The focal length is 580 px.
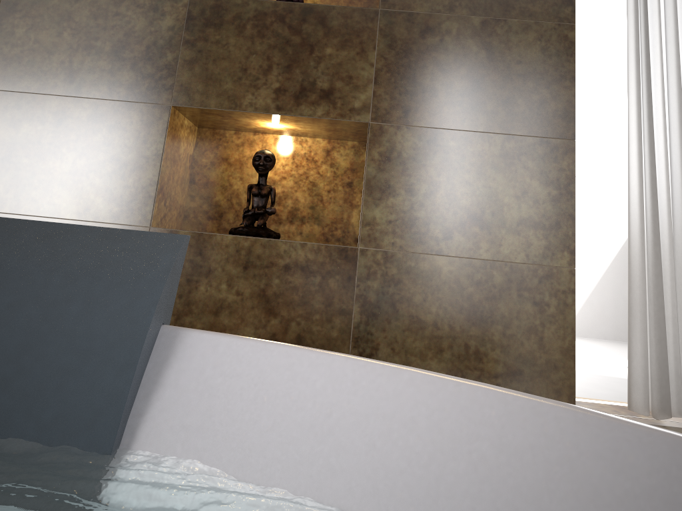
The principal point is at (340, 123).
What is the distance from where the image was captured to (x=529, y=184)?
1.62m

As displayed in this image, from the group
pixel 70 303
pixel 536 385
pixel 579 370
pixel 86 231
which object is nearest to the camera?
pixel 70 303

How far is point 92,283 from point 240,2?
1157mm

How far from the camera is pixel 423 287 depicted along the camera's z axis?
156cm

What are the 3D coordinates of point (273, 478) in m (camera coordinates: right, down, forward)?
(-0.07, 0.36, 0.59)

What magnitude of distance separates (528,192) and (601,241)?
9.03ft

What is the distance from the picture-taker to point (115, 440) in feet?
2.11

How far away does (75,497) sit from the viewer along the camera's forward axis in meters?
0.52

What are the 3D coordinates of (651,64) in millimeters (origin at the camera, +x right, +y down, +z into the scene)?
(897, -171, 1666)

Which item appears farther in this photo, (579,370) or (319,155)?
(579,370)

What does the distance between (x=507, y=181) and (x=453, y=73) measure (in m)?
0.35

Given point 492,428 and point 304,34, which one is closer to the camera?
point 492,428

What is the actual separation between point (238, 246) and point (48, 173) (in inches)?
23.5

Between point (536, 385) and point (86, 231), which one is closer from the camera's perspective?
point (86, 231)

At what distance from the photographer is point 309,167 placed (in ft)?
6.34

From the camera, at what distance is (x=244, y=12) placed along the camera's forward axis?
5.77ft

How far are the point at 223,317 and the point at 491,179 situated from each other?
828mm

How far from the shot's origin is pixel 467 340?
152 cm

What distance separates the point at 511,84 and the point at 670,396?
0.89 metres

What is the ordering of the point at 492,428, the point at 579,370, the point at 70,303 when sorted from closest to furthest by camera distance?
the point at 492,428
the point at 70,303
the point at 579,370

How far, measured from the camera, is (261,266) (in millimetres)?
1581

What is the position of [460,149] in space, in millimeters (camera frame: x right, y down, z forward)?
(342, 75, 1644)

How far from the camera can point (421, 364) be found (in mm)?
1511
